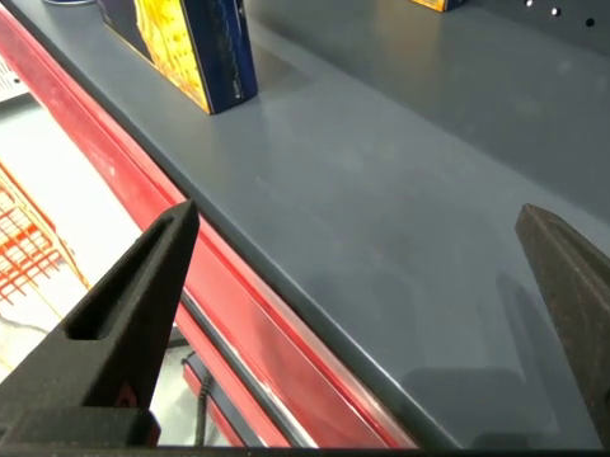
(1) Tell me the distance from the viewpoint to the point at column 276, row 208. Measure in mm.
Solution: 176 mm.
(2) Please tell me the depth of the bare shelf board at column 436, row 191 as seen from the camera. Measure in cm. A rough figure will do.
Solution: 18 cm.
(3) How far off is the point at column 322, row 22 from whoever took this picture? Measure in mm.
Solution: 293 mm.
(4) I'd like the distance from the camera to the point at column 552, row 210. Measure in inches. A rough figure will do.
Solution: 7 in.
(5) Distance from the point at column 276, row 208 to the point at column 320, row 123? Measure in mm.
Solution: 62 mm.
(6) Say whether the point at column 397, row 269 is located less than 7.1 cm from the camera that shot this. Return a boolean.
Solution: False
